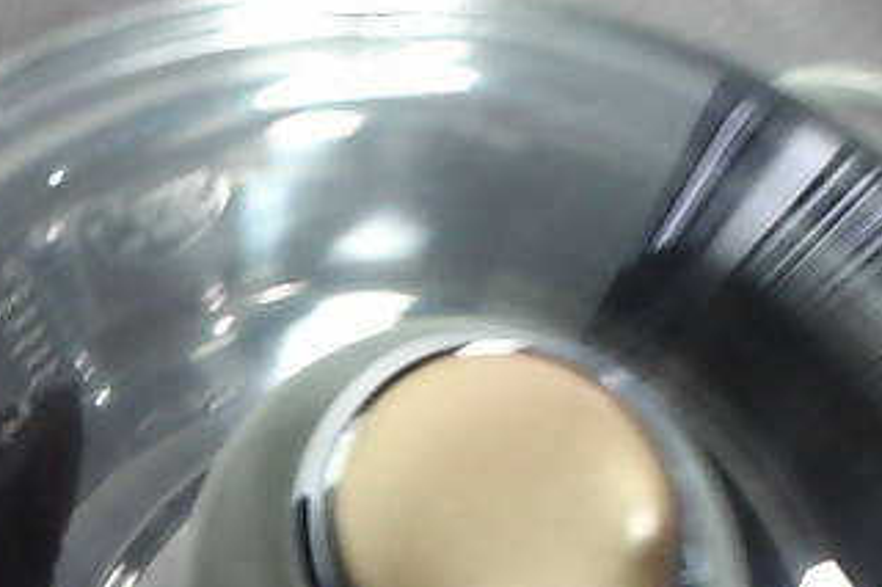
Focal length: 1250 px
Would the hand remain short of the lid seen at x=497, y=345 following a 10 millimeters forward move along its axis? Yes
